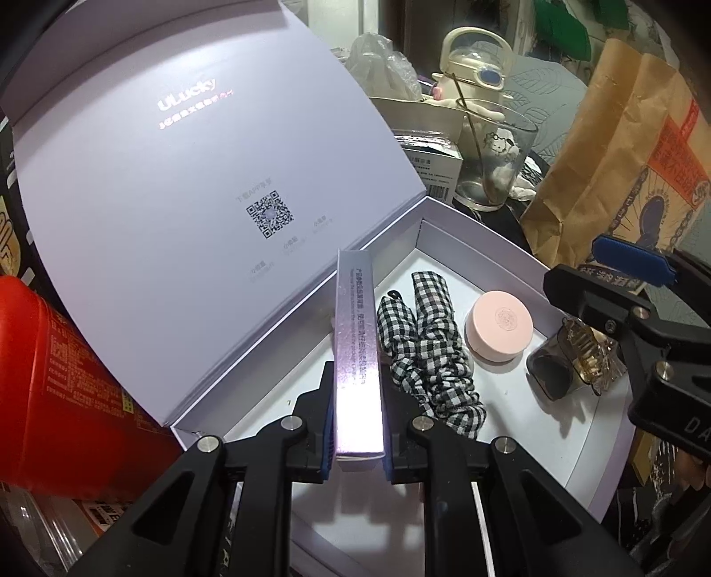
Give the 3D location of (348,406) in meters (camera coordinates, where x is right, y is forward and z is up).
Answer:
(-0.002, 0.082, -0.033)

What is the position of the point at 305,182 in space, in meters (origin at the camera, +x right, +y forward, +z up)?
(-0.026, 0.135, 0.063)

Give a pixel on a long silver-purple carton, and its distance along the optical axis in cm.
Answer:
(358, 355), 9.2 cm

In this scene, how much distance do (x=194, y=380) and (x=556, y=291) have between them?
0.545ft

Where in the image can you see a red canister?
(58, 391)

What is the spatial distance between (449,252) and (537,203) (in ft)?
0.371

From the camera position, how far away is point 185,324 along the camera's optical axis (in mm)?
106

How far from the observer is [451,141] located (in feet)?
0.690

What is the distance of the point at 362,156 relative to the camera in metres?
0.154

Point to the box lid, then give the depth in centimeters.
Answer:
(178, 200), 10.1 centimeters

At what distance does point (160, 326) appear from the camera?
0.100m

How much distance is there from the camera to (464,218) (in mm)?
177

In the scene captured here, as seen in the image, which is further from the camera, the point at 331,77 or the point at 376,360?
the point at 331,77

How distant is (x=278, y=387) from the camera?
166mm

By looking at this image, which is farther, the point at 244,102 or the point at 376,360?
the point at 244,102

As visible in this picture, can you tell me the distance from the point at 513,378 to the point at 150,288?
22.5 centimetres

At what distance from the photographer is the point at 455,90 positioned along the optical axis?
23.7 centimetres

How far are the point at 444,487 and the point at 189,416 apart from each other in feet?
0.387

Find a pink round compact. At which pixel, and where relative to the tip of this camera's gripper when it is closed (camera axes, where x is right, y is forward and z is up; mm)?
(498, 331), offset (97, 34, 14)

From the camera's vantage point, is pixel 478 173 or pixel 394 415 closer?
pixel 394 415

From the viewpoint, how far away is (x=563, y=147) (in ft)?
0.498

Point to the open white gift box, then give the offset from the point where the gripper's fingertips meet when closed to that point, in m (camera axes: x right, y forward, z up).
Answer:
(525, 266), offset (0.120, 0.034, 0.058)

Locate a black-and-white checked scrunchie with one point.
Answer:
[422,351]
